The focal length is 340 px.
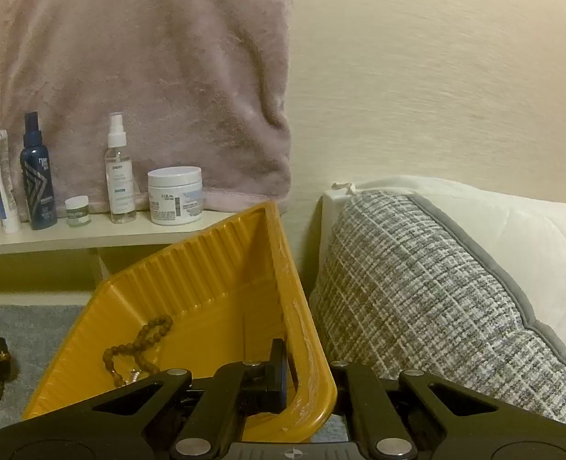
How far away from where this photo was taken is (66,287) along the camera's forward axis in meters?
0.418

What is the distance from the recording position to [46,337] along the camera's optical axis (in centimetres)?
30.1

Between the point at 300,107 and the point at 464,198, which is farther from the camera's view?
the point at 300,107

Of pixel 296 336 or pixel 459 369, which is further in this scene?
pixel 459 369

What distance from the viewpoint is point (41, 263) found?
0.420 m

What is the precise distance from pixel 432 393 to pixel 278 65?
1.255 feet

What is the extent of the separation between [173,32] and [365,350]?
0.392m

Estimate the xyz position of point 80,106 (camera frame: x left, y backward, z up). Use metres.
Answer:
(0.253, -0.356, 0.162)

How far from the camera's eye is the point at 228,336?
25.4 cm

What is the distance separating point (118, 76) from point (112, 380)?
33.7cm

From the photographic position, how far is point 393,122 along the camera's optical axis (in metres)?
0.464

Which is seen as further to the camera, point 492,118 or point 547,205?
point 492,118

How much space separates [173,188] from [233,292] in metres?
0.127

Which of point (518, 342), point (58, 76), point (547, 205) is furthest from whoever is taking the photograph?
point (547, 205)

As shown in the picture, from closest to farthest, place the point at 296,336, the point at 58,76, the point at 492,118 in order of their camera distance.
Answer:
the point at 296,336
the point at 58,76
the point at 492,118

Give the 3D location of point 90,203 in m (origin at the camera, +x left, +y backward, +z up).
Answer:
(0.253, -0.399, 0.040)

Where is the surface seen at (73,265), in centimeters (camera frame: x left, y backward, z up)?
(30.4, -42.7, -4.3)

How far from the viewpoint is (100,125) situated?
1.213 feet

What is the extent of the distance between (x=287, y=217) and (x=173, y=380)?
16.56 inches

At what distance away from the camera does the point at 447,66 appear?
44.2 centimetres

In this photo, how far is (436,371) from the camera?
7.08 inches

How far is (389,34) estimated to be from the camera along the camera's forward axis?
0.419 metres

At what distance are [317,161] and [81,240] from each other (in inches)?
12.71
